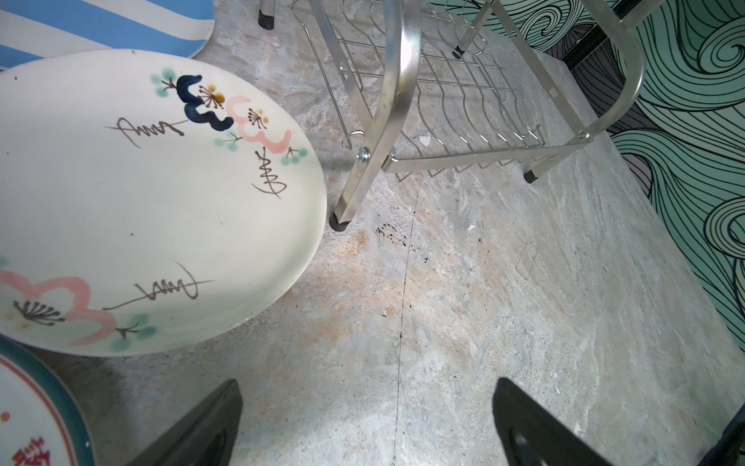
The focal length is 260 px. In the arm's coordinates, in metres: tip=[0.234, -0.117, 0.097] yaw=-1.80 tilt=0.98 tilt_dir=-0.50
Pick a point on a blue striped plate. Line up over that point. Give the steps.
Blue striped plate: pixel (80, 23)
Spot straight below the gripper: (312, 385)
Gap right in the image ≈ -0.196 m
Gap up in the image ≈ 0.227 m
Image right, in the arm's axes = (cos(yaw), sin(yaw)) = (cos(-1.80), sin(-1.80)) = (-0.227, -0.974)
Image up, in the arm's axes = (-sin(yaw), cos(yaw)) = (0.974, -0.227)
Move = gap right × image right + gap up × image up = -0.196 × (-0.227, -0.974) + 0.227 × (0.974, -0.227) = (0.266, 0.139) m
Goal = tip + move = (0.234, -0.117) + (0.266, 0.139) = (0.500, 0.022) m
Length of the move = √(0.266² + 0.139²) = 0.300 m
Lined up before the move (within 0.02 m)? 0.300 ≥ 0.02, so no
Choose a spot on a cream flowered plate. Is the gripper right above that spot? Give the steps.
Cream flowered plate: pixel (141, 210)
Spot straight below the gripper: (312, 385)
Gap right in the image ≈ -0.118 m
Gap up in the image ≈ 0.093 m
Image right, in the arm's axes = (cos(yaw), sin(yaw)) = (cos(-1.80), sin(-1.80)) = (-0.227, -0.974)
Image up, in the arm's axes = (-sin(yaw), cos(yaw)) = (0.974, -0.227)
Move = gap right × image right + gap up × image up = -0.118 × (-0.227, -0.974) + 0.093 × (0.974, -0.227) = (0.117, 0.094) m
Goal = tip + move = (0.234, -0.117) + (0.117, 0.094) = (0.351, -0.023) m
Length of the move = √(0.117² + 0.094²) = 0.150 m
Lined up (within 0.02 m)? 0.150 ≥ 0.02, so no
